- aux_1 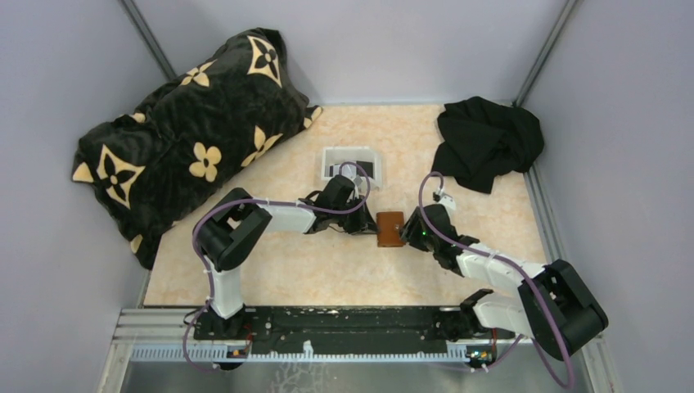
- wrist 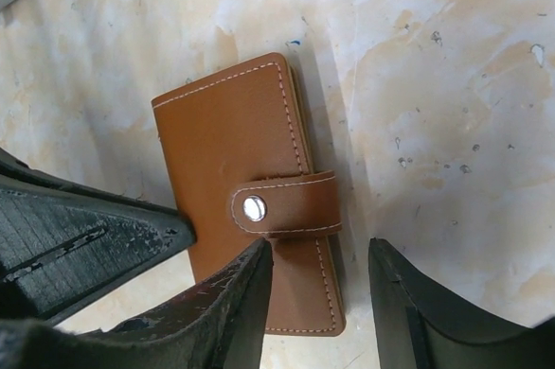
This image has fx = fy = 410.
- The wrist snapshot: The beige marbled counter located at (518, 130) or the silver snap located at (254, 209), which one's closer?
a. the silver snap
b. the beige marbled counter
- b
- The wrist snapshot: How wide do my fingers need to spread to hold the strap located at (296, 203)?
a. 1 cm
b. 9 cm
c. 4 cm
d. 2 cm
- d
